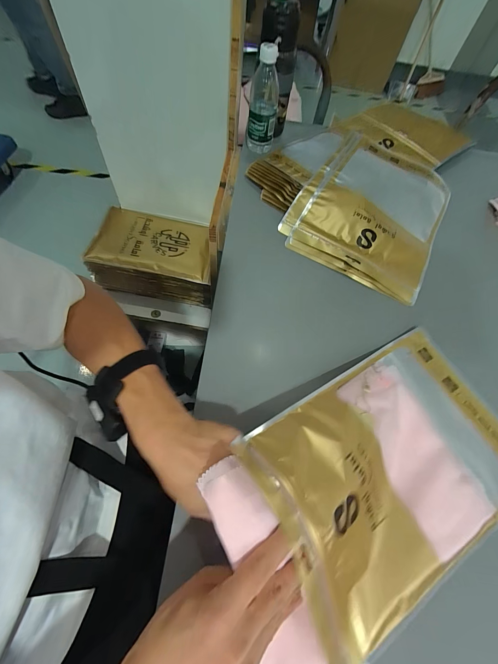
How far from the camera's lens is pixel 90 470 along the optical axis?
370 mm

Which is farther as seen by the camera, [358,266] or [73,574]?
[358,266]

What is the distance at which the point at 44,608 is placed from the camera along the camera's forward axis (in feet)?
0.982

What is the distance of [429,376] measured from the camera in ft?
1.367

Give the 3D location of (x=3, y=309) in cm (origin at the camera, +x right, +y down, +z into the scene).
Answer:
(-20.2, -1.8, 22.8)

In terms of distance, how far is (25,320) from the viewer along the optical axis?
0.791 ft

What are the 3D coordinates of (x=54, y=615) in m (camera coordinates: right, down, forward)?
(-0.217, 0.315, 0.309)

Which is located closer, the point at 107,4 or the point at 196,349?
the point at 107,4

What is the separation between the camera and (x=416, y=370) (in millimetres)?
416

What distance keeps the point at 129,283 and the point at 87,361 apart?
0.560 metres

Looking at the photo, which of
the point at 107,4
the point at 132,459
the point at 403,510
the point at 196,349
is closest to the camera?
the point at 403,510

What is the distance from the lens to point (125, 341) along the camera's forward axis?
316 mm

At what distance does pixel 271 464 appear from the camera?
0.935 ft

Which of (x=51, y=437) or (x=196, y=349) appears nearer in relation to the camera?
(x=51, y=437)

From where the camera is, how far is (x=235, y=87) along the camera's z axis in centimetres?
53.7

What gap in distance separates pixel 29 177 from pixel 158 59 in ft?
4.780

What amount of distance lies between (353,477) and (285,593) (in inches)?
4.67

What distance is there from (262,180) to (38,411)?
21.38 inches

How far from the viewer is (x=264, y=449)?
29.9cm

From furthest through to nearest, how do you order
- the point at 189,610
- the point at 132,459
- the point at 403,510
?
the point at 132,459 → the point at 403,510 → the point at 189,610

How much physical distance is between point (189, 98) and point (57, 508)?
0.753 m

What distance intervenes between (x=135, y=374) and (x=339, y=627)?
11.96 inches

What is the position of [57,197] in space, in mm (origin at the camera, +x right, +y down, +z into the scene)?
(-1053, -742, 1524)
